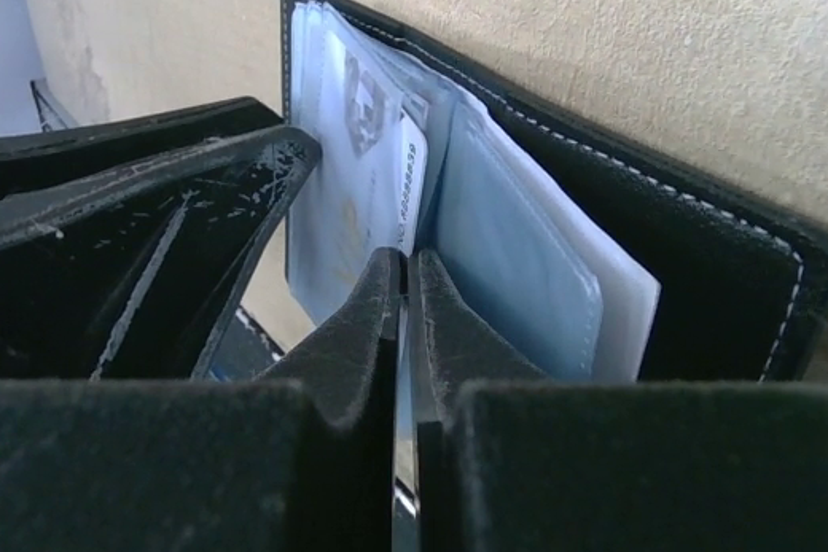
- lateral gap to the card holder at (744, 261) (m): 0.048 right
